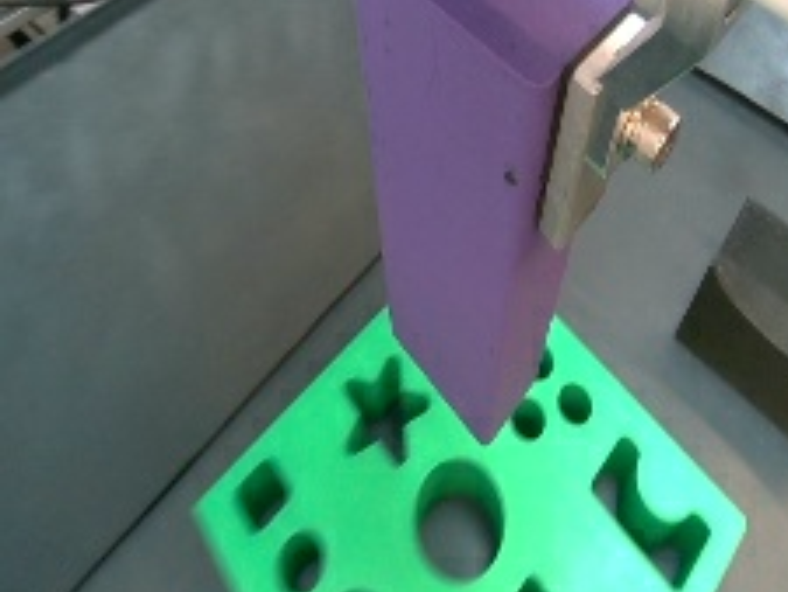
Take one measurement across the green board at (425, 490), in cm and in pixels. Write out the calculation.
True size ~ 30.0 cm
Edges: (211, 490), (716, 490)
Size in pixels = 716 - 211 = 505 px
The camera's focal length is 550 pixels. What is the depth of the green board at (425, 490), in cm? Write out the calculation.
Distance from the camera = focal length * true size / size in pixels = 550 * 30.0 / 505 = 32.7 cm
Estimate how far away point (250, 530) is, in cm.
31.6
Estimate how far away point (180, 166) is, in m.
0.374
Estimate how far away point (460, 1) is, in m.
0.121
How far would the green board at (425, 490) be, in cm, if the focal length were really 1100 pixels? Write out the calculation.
Distance from the camera = focal length * true size / size in pixels = 1100 * 30.0 / 505 = 65.3 cm
